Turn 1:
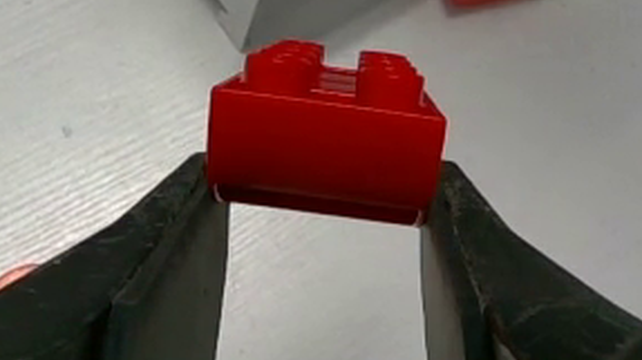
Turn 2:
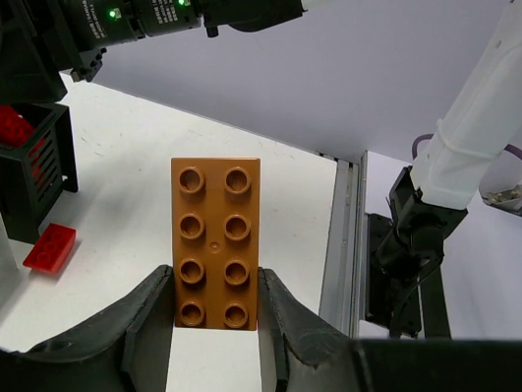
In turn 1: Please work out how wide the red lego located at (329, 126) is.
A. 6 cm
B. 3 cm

B

